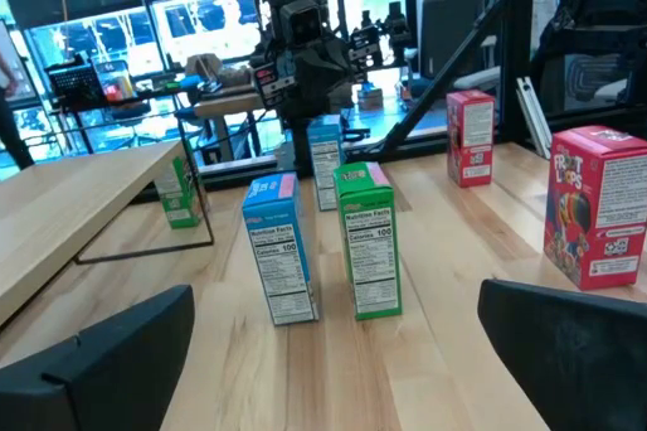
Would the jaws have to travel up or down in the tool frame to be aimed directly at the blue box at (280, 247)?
down

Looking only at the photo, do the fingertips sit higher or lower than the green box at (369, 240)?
Lower.

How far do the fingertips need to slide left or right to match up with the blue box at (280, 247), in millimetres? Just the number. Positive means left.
25

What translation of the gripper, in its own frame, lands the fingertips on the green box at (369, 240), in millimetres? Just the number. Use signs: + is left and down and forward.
(-50, 68, 222)

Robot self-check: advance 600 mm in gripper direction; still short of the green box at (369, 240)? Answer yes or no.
No.

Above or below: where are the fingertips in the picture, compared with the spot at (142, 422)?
Above.

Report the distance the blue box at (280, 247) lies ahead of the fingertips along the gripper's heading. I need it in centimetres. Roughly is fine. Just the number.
23

